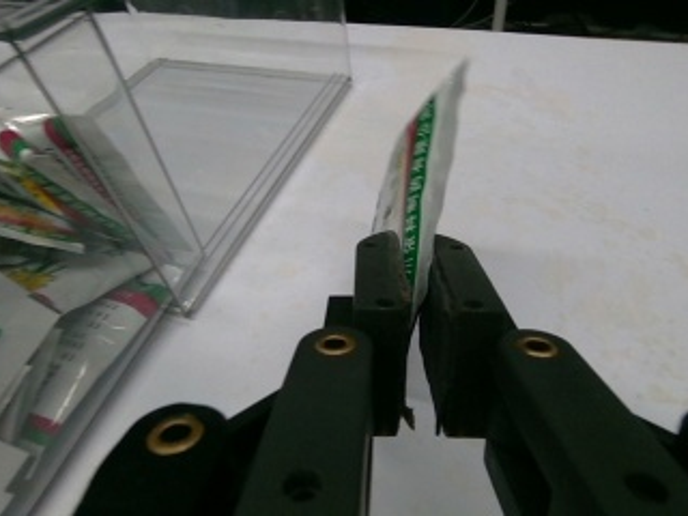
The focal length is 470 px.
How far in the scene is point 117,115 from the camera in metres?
0.134

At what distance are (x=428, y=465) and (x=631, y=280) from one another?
10.7 cm

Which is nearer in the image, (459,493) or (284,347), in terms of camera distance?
(459,493)

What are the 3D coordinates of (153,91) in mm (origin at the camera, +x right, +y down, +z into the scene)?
(-123, -108, 309)

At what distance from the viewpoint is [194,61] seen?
12.69 inches

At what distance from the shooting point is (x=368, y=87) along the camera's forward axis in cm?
29.0

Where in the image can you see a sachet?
(416, 170)

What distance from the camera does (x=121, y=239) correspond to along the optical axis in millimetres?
163

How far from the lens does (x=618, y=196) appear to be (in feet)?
0.672

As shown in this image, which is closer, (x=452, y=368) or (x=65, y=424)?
(x=452, y=368)

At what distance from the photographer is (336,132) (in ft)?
0.853

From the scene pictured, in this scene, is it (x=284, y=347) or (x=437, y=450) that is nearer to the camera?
(x=437, y=450)

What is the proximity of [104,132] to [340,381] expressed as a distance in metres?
0.107

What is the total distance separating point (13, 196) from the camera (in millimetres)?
163

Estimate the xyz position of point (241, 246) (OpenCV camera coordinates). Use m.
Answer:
(-0.044, -0.005, 0.208)

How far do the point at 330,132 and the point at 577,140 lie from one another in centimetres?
13.1

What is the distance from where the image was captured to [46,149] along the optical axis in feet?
0.426

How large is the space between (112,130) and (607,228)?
0.616 feet
